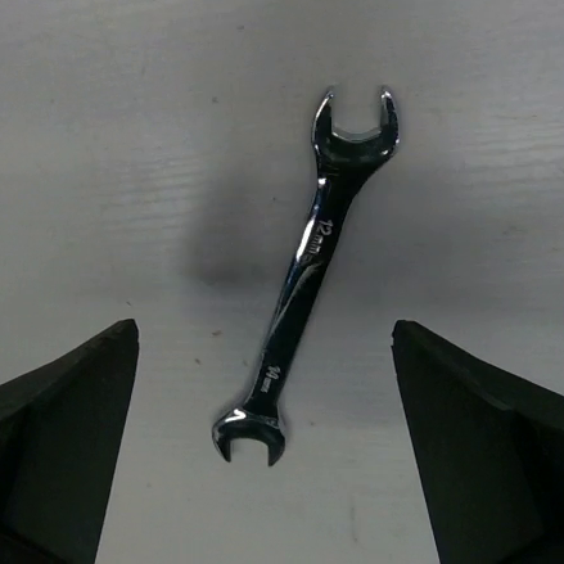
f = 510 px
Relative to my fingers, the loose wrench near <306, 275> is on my right.
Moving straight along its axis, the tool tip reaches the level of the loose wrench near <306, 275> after 0.9 in.
